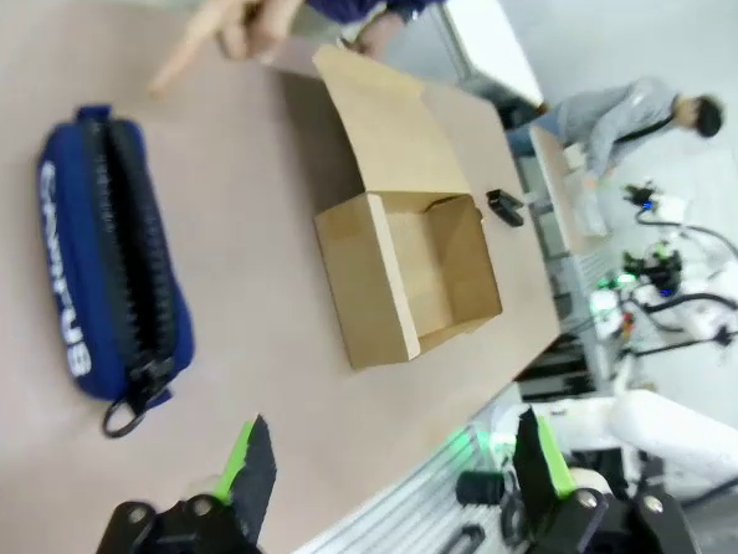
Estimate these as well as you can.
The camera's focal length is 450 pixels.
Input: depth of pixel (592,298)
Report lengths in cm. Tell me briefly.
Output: About 183.1 centimeters.
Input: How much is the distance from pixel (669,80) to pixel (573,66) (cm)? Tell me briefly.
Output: I get 74.4 centimeters.
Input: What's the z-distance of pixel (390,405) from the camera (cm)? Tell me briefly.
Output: 54.2 centimeters.
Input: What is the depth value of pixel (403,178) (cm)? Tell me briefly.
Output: Approximately 51.4 centimeters.
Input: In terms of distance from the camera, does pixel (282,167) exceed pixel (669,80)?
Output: no
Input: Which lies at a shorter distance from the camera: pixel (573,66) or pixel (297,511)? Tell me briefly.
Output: Pixel (297,511) is nearer the lens.
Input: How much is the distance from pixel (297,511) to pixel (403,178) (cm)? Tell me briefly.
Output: ~38.3 centimeters
